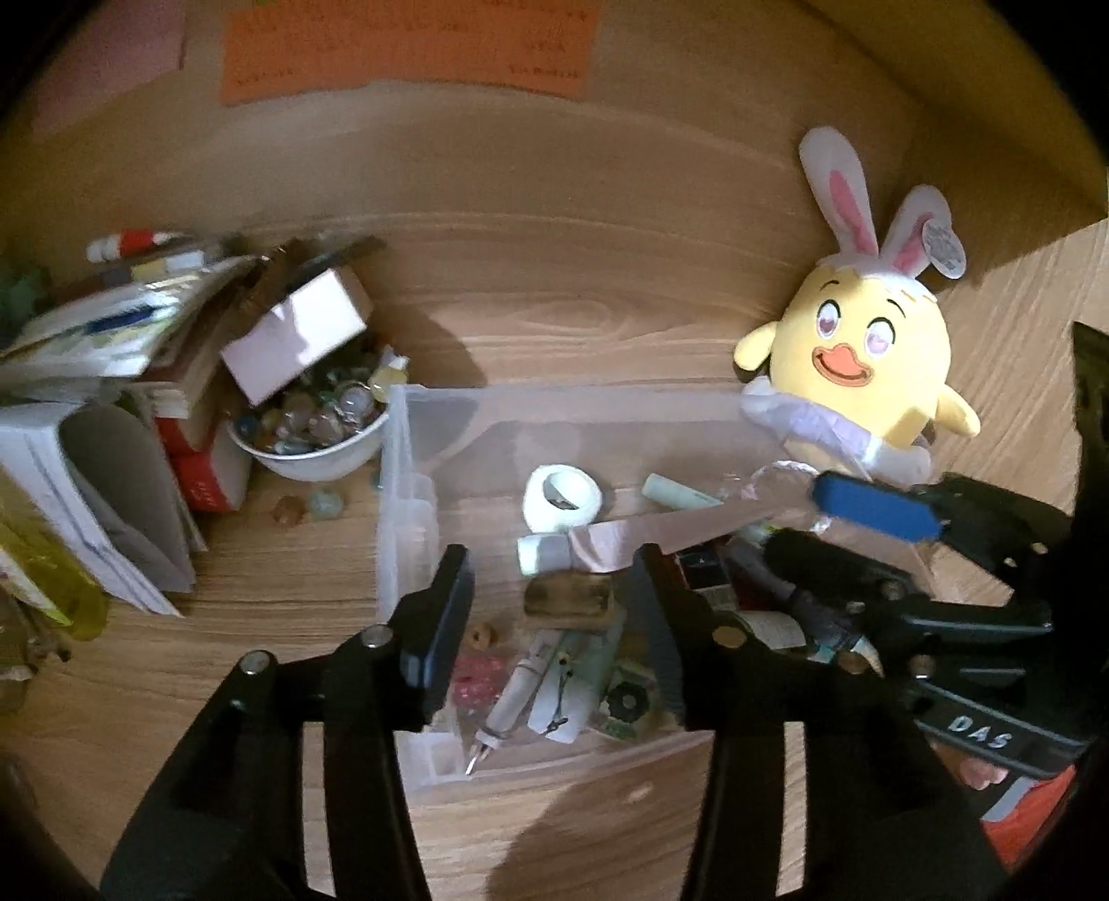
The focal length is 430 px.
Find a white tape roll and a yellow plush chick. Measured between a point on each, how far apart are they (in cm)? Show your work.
White tape roll: pixel (560, 495), depth ≈ 22.5 cm
Yellow plush chick: pixel (860, 342), depth ≈ 23.3 cm
Gap in the image plane ≈ 23.1 cm
Depth gap = 23.3 − 22.5 = 0.8 cm
Distance = √(gap in the image plane² + depth gap²) = √(23.1² + 0.8²) = 23.1 cm
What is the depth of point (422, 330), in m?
0.27
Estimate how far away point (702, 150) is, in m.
0.22
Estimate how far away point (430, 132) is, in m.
0.18
